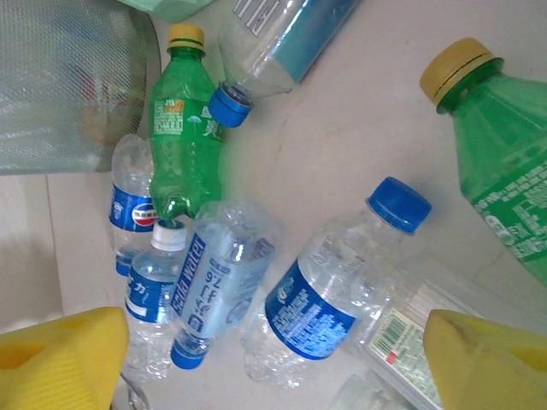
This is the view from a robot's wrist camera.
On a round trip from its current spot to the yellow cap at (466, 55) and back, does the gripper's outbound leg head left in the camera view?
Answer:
no
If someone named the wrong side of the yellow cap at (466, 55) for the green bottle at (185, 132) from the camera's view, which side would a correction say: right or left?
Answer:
left
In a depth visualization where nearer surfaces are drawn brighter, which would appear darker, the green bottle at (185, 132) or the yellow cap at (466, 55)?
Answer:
the green bottle
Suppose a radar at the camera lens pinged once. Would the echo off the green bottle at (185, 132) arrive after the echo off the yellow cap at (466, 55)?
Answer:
yes
